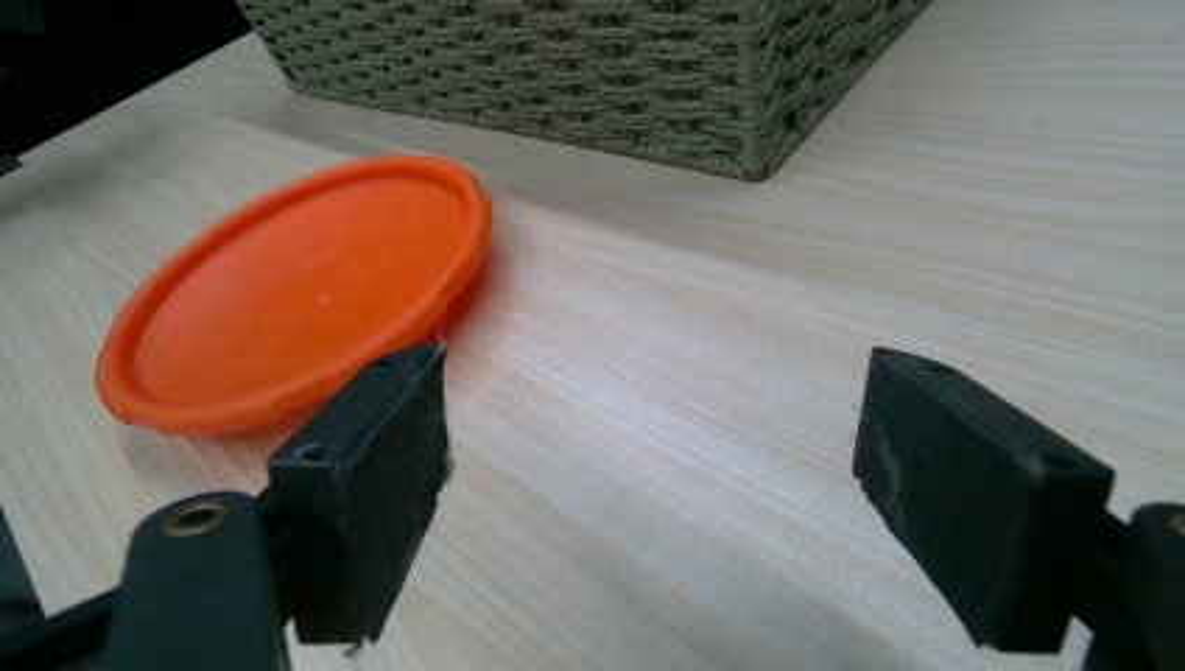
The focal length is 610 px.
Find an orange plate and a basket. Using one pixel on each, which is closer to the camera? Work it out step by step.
Orange plate: at (322, 275), depth ≈ 24.5 cm
Basket: at (694, 85), depth ≈ 21.4 cm
Depths: 21.4 < 24.5
Closer: basket
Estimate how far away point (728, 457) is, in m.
0.15
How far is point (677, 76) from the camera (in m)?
0.22
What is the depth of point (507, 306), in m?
0.21
